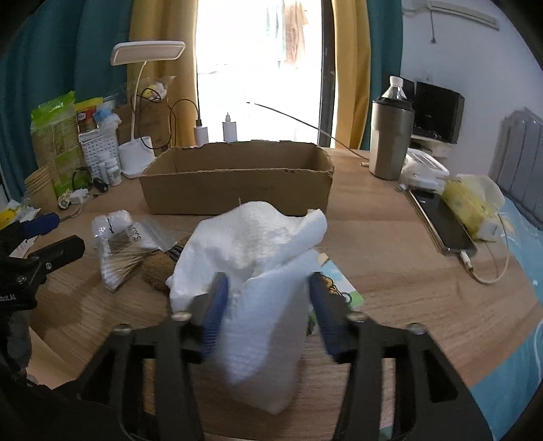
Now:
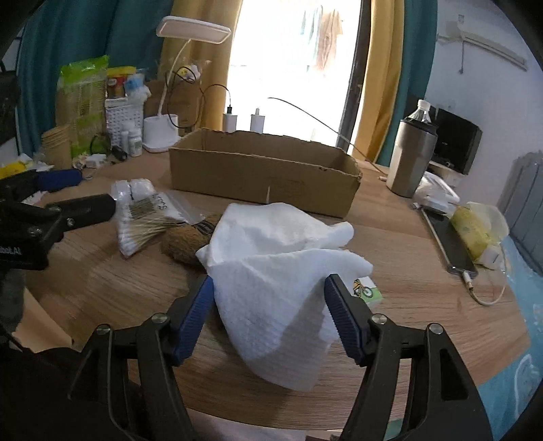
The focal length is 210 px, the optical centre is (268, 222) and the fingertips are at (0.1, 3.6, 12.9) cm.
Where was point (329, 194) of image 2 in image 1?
[303, 195]
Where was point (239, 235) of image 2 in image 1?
[201, 259]
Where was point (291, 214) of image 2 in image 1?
[257, 224]
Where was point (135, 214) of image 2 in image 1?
[114, 249]
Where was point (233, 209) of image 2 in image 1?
[201, 228]
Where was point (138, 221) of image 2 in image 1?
[117, 255]
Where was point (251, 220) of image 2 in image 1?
[215, 239]
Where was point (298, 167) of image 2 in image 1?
[264, 173]
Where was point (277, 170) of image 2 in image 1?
[244, 180]
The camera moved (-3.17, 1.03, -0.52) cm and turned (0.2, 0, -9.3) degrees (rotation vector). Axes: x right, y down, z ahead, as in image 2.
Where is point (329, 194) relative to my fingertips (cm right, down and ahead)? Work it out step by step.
Same point in image 1: (303, 195)
Lens distortion: too large to triangulate
Depth ≈ 26.0 cm
Right of the camera ≈ 7.9 cm
Down from the camera ≈ -3.5 cm
Offset = (right, down, depth) - fingertips = (7.9, -3.5, 26.0) - (0.1, 3.6, 12.9) = (7.8, -7.1, 13.1) cm
Would closing now pinch that exact spot? no
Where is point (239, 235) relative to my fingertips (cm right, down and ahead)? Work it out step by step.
Same point in image 1: (201, 259)
Lens distortion: small
With the camera's turn undone = (201, 259) rotated by (-0.2, 0, 9.3) degrees = (196, 248)
Parallax in x = 196 - 239 = -43 px
Pixels from centre = 196 - 268 = -72 px
Depth = (focal length × move right - pixels from centre × move ahead) / parallax = (210 × (-3.17) - (-72) × (-0.52)) / (-43) = (-665.7 - 37.44) / (-43) = -703.14 / (-43) = 16.4 cm
Right of the camera = (x - centre x) × depth / focal length = (239 - 268) × 16.4 / 210 = -2.3 cm
Down from the camera = (y - centre y) × depth / focal length = (235 - 222) × 16.4 / 210 = 1.0 cm
Offset = (right, down, depth) - fingertips = (-2.3, 1.0, 16.4) - (0.1, 3.6, 12.9) = (-2.4, -2.6, 3.5) cm
Would closing now pinch that exact spot? no
